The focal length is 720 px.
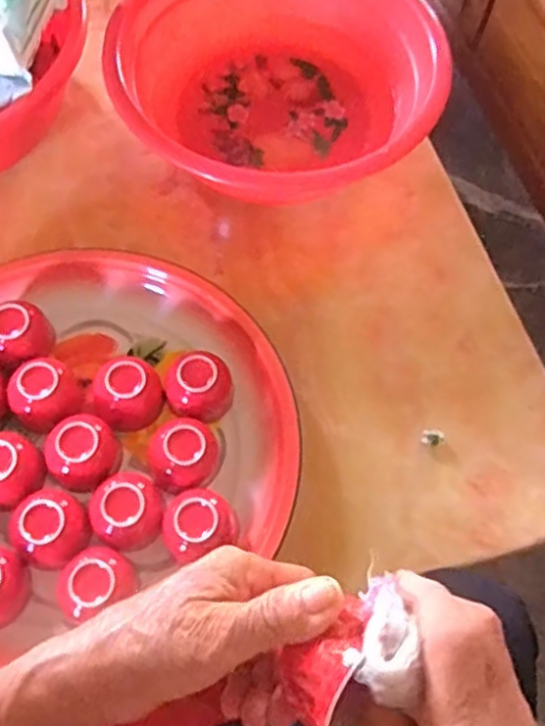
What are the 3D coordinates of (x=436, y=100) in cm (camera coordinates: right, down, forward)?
(14.4, -23.0, 62.4)

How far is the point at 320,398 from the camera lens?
597 millimetres

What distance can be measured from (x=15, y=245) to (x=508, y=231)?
39.48 inches

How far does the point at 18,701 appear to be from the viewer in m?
0.29

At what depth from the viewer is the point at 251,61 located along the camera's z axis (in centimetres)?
73.9

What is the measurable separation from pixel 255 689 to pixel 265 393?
0.28 meters

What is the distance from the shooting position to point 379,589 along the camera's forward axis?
29.2 centimetres

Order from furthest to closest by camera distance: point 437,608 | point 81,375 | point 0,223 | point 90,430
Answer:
point 0,223, point 81,375, point 90,430, point 437,608

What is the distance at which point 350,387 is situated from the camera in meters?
0.60

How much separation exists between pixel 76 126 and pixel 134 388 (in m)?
0.31

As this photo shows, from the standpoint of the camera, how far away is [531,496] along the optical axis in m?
0.58

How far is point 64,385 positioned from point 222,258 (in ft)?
0.62

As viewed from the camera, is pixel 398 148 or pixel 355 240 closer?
pixel 398 148

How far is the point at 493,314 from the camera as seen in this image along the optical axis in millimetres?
638

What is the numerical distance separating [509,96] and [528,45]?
0.11m

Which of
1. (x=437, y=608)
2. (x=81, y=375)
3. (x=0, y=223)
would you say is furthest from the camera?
(x=0, y=223)

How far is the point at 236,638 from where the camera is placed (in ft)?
0.94

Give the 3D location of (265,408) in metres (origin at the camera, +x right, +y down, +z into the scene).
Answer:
(-0.006, 0.036, 0.579)

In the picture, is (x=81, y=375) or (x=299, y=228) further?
(x=299, y=228)

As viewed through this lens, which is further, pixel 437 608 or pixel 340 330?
pixel 340 330

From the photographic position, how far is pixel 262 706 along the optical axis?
12.70 inches

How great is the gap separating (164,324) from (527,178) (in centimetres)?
100.6

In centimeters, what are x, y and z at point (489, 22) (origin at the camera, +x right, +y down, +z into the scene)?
(39.9, -62.7, 130.5)
